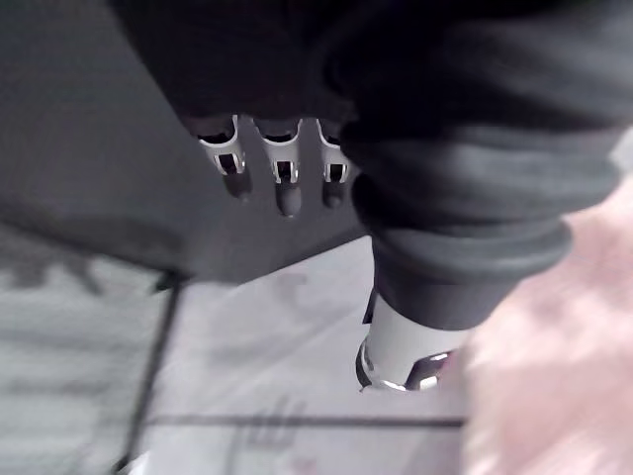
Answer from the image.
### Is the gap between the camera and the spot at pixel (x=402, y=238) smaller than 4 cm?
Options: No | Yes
No

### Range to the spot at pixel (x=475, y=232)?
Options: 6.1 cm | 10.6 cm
6.1 cm

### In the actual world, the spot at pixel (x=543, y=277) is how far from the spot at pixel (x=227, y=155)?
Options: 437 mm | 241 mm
241 mm

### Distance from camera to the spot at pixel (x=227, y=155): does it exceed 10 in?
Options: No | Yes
No

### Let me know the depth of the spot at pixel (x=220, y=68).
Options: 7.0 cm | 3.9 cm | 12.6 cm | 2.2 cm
7.0 cm

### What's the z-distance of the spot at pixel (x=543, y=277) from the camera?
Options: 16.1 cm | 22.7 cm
22.7 cm

